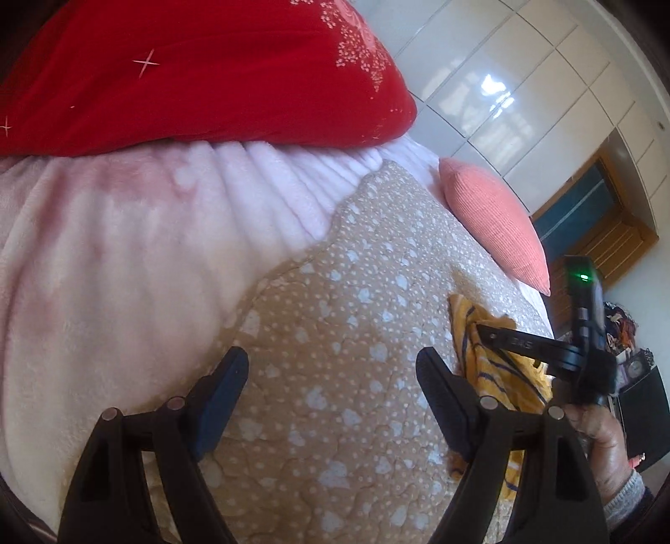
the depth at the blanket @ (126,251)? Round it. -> 5 inches
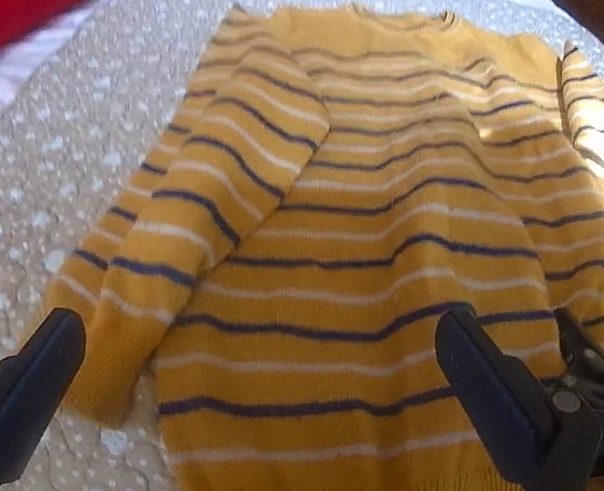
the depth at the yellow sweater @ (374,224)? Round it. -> 9 inches
